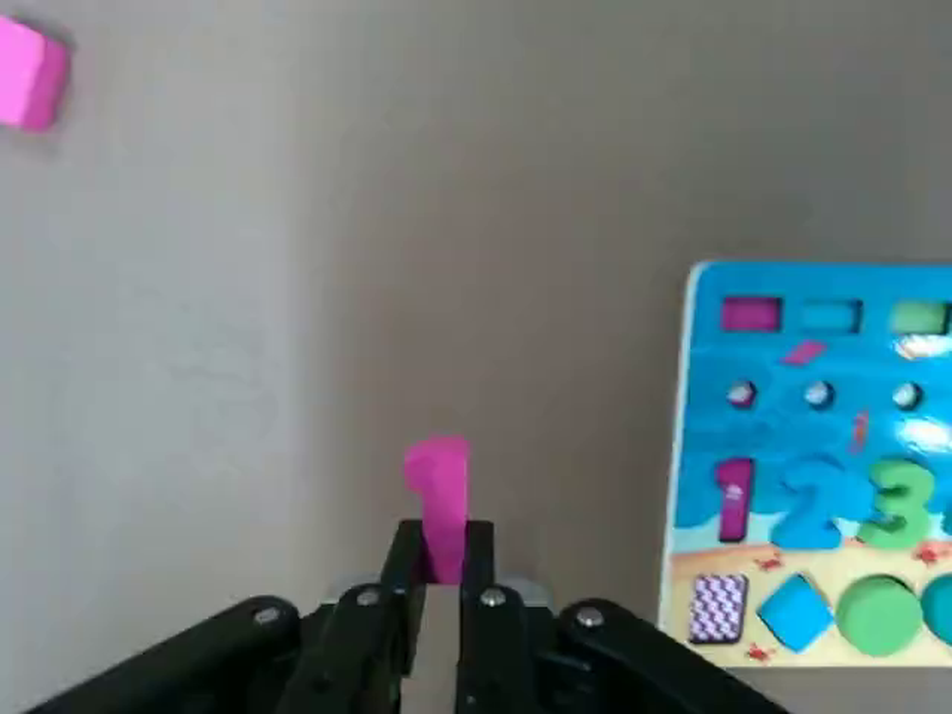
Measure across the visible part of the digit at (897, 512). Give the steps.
Physical size ~ 3.8 cm
Edge pixels: (890, 547), (909, 462)
Apparent size = sqrt((909 - 890)**2 + (547 - 462)**2) = 87 px
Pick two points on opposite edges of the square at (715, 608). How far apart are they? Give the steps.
Physical size ~ 2.3 cm
Edge pixels: (692, 607), (744, 610)
Apparent size = sqrt((744 - 692)**2 + (610 - 607)**2) = 52 px
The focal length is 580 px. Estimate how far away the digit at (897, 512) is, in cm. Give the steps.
Distance = focal length * physical size / apparent size = 580 * 3.8 / 87 = 25.3 cm
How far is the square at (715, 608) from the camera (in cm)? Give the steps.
Distance = focal length * physical size / apparent size = 580 * 2.3 / 52 = 25.7 cm
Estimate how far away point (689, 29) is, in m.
0.214
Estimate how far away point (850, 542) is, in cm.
24.9
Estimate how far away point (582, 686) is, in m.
0.099
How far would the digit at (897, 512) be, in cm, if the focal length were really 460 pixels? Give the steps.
Distance = focal length * physical size / apparent size = 460 * 3.8 / 87 = 20.1 cm
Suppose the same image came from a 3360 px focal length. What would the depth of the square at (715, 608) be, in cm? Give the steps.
Distance = focal length * physical size / apparent size = 3360 * 2.3 / 52 = 148.6 cm
